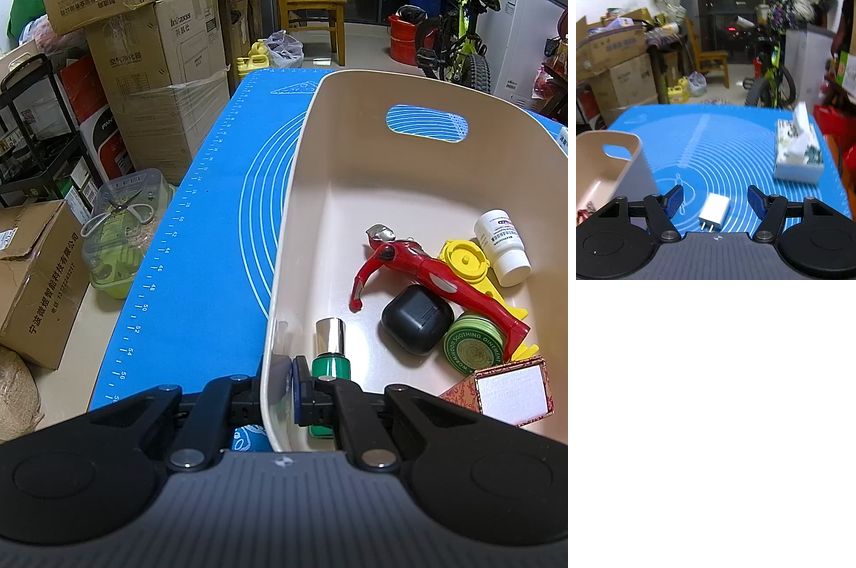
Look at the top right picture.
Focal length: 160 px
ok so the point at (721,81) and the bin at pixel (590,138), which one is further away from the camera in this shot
the point at (721,81)

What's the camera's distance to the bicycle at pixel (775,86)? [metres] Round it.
about 0.78 metres

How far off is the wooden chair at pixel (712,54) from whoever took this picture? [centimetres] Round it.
about 169 centimetres

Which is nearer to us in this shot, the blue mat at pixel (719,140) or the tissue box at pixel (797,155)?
the tissue box

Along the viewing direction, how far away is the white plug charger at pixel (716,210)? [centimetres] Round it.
about 22 centimetres

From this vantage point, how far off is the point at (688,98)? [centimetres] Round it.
about 164 centimetres

